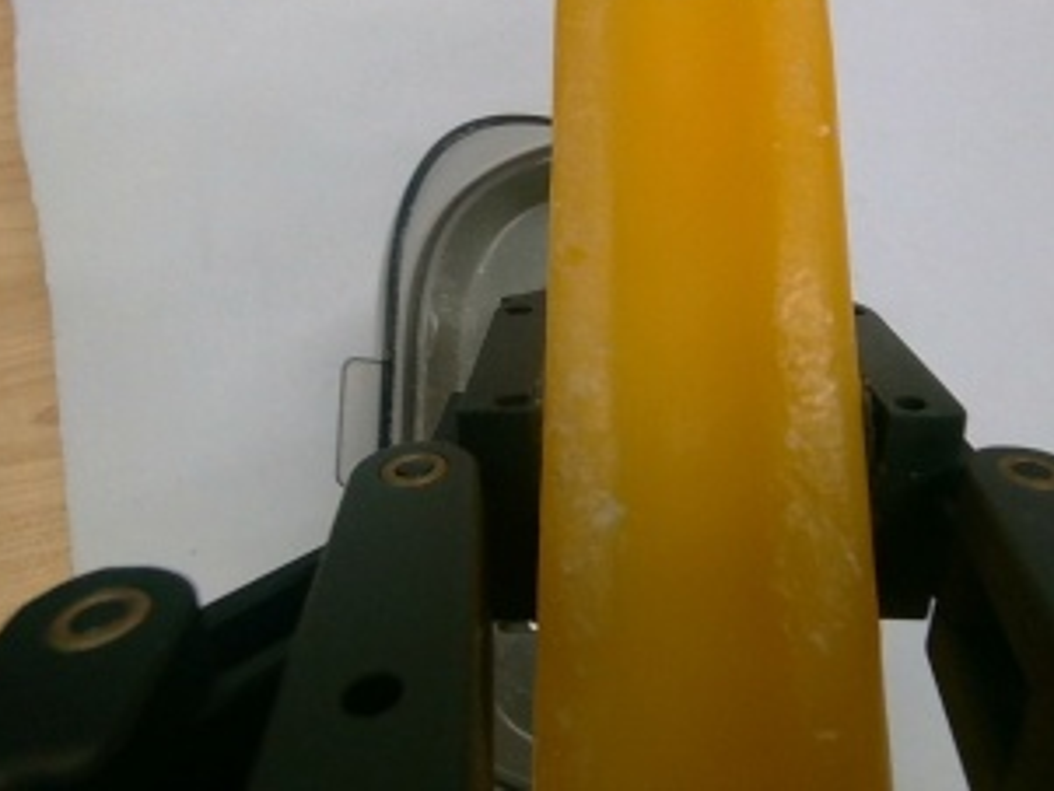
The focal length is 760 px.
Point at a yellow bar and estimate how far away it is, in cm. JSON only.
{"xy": [709, 666], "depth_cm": 6.9}
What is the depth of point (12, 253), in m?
0.185
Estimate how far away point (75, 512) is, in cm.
16.6
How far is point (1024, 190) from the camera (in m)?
0.209
